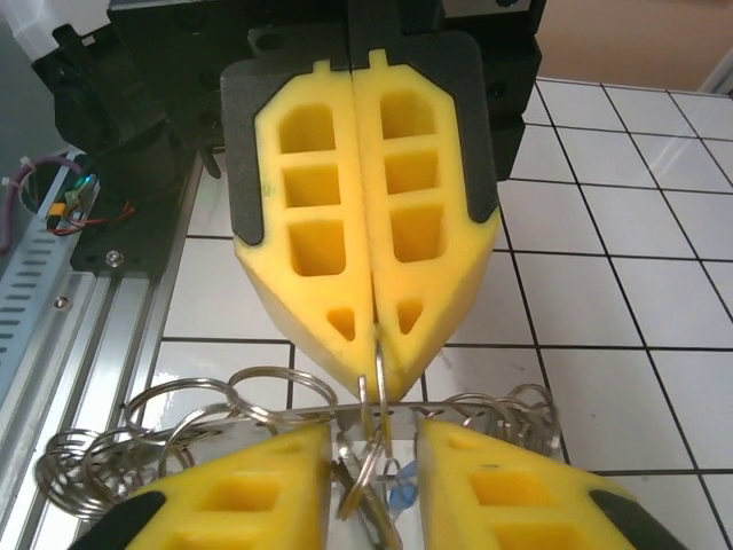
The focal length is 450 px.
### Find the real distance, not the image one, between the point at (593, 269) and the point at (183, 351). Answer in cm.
37cm.

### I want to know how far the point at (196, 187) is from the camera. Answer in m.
0.43m.

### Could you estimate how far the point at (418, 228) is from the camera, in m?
0.09m.

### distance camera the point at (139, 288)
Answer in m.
0.36m.

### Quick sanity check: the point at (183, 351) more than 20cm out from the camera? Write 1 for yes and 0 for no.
1

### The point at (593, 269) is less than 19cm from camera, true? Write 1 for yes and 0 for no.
0

